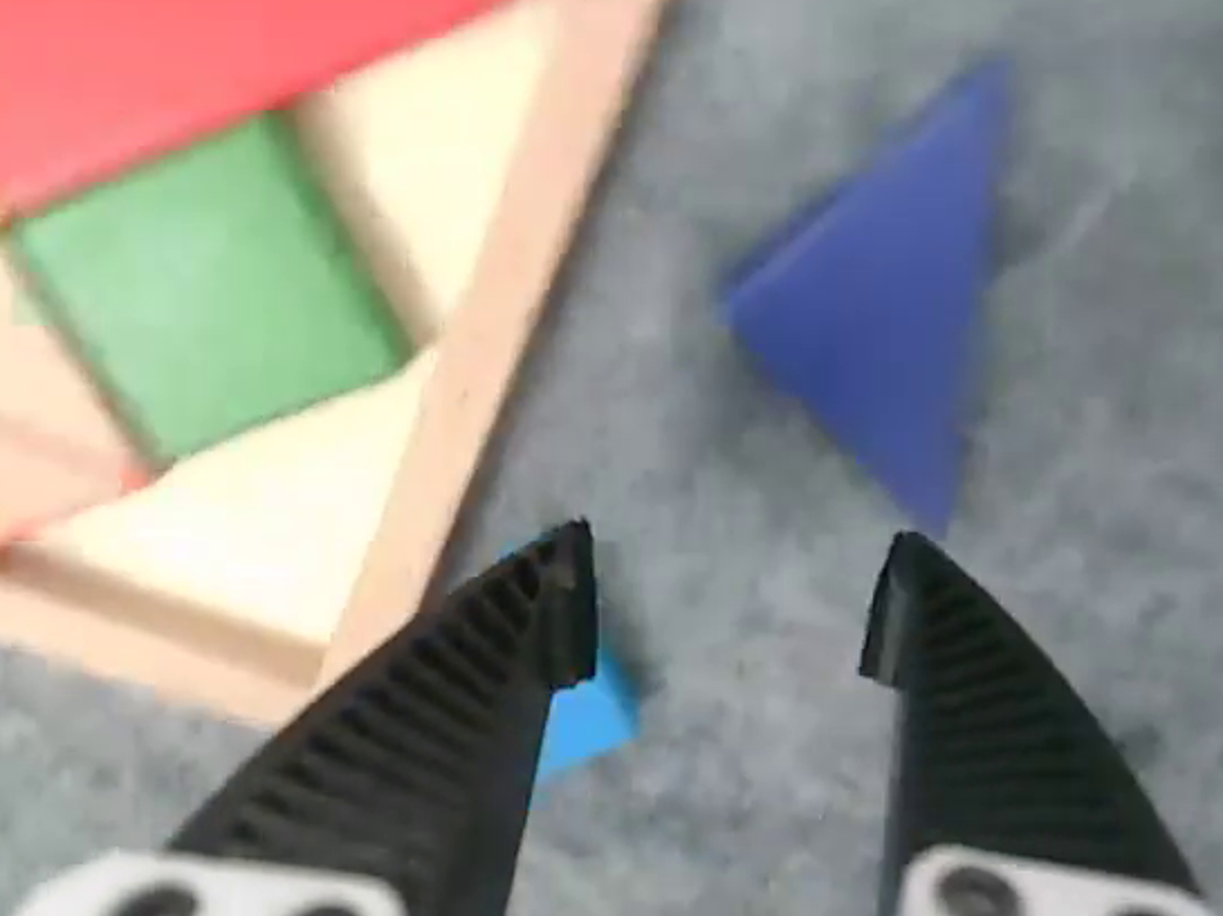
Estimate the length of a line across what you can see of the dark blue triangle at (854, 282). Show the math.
True span ~ 3.0 cm
Opposite edges: (752, 267), (979, 301)
Span in pixels = sqrt((979 - 752)**2 + (301 - 267)**2) = 230 px
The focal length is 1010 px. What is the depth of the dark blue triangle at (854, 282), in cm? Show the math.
Distance = focal length * true span / span in pixels = 1010 * 3.0 / 230 = 13.2 cm
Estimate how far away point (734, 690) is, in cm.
15.8
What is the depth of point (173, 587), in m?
0.148
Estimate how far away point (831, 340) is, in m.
0.131
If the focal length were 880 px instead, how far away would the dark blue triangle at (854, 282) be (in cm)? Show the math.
Distance = focal length * true span / span in pixels = 880 * 3.0 / 230 = 11.5 cm
